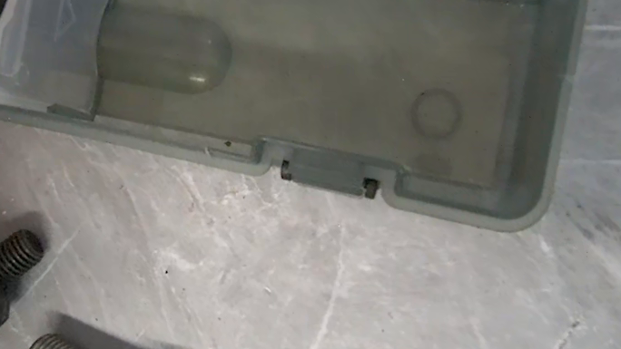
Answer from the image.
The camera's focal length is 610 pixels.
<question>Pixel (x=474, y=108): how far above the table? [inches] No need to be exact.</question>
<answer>Approx. 0 inches</answer>
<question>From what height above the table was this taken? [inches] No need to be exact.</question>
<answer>Approx. 8 inches</answer>
